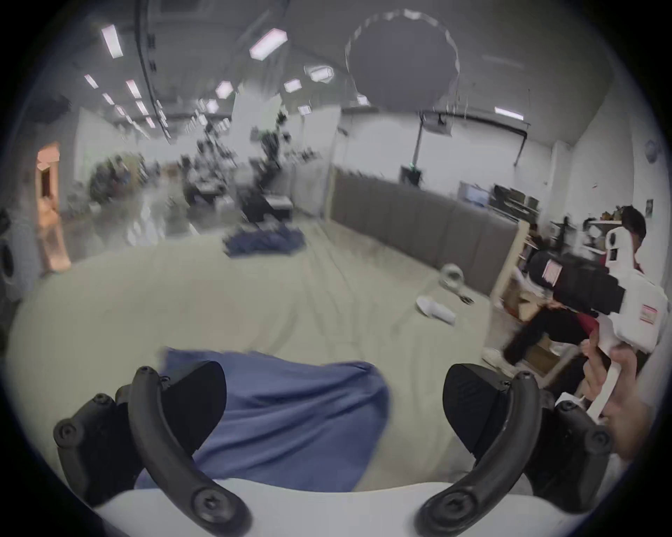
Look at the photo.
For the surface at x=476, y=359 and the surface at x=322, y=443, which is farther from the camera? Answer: surface at x=476, y=359
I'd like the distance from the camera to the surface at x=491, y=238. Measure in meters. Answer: 0.681
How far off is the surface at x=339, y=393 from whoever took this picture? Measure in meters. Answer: 0.296
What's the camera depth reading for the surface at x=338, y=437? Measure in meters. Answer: 0.233
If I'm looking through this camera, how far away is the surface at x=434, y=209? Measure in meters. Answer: 0.842
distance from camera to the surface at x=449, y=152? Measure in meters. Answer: 3.738
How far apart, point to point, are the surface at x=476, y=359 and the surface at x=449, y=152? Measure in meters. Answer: 5.067
